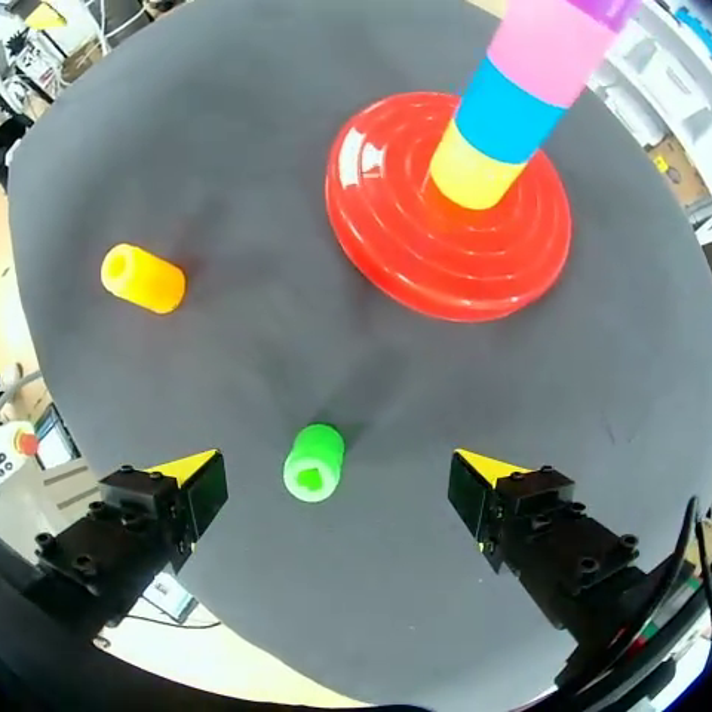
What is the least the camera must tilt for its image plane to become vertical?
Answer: About 88 deg
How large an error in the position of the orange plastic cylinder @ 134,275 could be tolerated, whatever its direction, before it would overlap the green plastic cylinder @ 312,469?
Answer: About 106 millimeters
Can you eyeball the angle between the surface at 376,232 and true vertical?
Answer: About 86 deg
